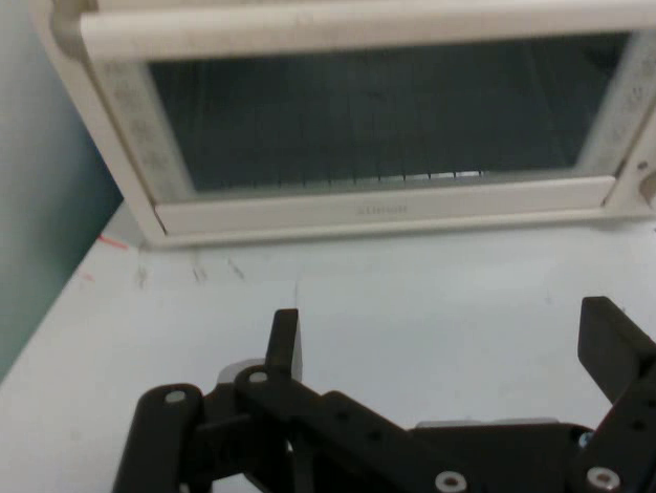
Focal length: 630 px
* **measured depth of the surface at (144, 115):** 47.3 centimetres.
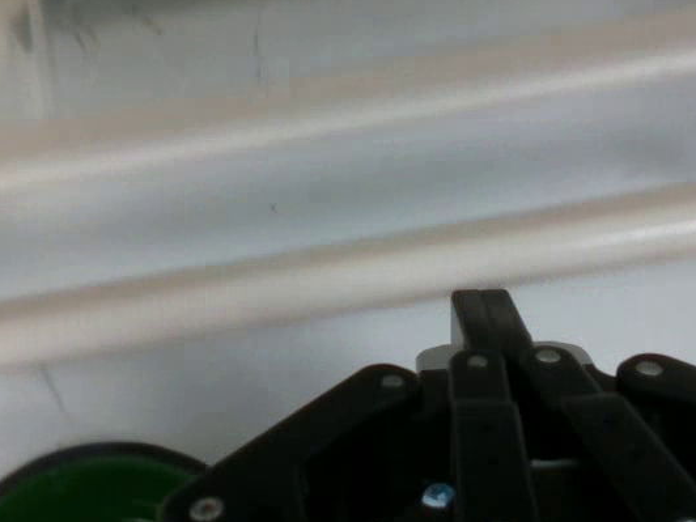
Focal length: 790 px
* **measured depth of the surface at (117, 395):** 38.1 centimetres.
